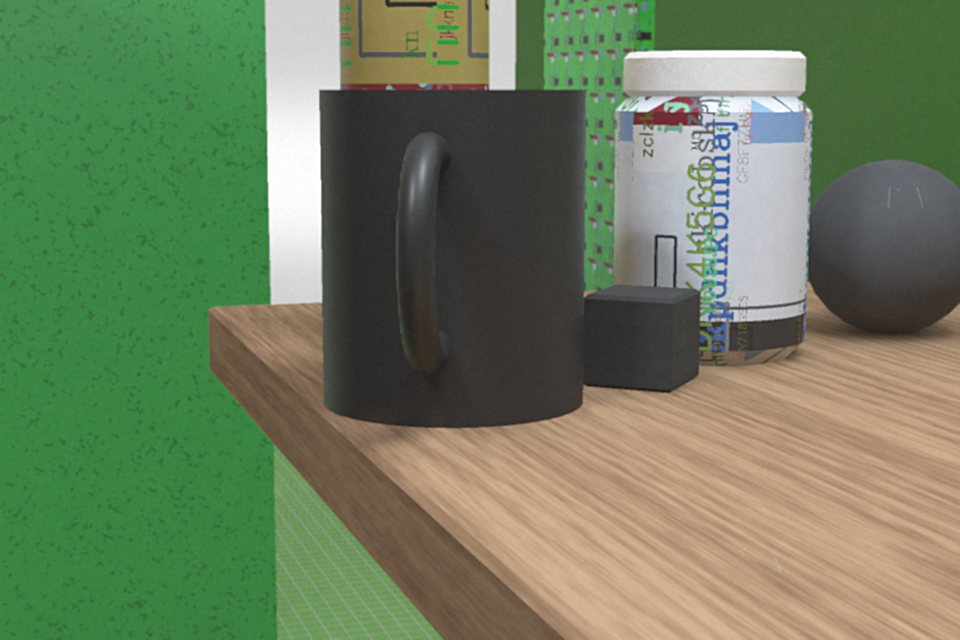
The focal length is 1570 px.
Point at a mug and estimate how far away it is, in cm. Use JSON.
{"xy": [480, 255], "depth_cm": 43.1}
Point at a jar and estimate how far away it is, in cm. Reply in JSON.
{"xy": [718, 193], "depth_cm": 52.1}
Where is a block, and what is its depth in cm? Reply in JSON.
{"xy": [641, 338], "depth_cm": 48.8}
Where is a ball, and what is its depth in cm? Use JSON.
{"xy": [887, 247], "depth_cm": 57.0}
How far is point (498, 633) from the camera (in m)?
0.312
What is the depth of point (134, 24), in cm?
195.5
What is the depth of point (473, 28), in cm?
54.0
